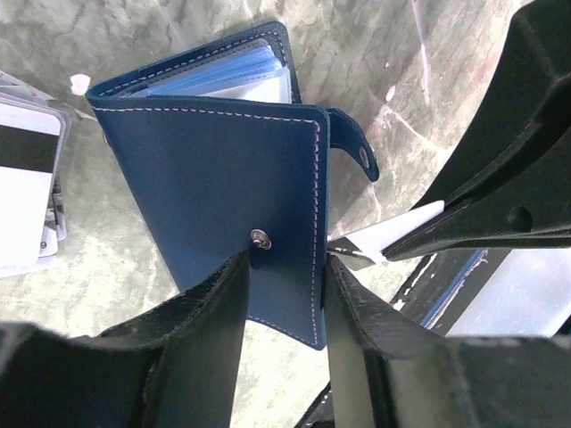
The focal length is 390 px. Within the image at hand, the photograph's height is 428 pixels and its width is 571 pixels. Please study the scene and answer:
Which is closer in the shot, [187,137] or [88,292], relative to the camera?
[187,137]

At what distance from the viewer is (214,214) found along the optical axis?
5.45 inches

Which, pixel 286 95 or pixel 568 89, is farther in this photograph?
pixel 286 95

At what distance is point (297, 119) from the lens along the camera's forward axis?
10.3cm

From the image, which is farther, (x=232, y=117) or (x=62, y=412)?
(x=232, y=117)

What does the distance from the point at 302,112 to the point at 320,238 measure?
42 millimetres

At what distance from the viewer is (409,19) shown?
183 mm

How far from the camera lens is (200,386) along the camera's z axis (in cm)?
8.0

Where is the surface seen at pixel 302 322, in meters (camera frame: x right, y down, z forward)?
(0.007, 0.044, 0.156)

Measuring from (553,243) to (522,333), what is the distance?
1.629 feet

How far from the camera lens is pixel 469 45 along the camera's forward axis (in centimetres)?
21.2

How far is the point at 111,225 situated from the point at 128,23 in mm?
76

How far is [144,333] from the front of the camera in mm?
72

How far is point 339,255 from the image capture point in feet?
0.534

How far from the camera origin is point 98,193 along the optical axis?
0.149 meters

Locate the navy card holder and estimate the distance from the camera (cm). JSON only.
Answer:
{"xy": [210, 178], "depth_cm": 12.8}

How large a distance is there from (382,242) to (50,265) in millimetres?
132

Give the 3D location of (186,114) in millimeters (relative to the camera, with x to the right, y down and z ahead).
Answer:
(-29, -29, 115)
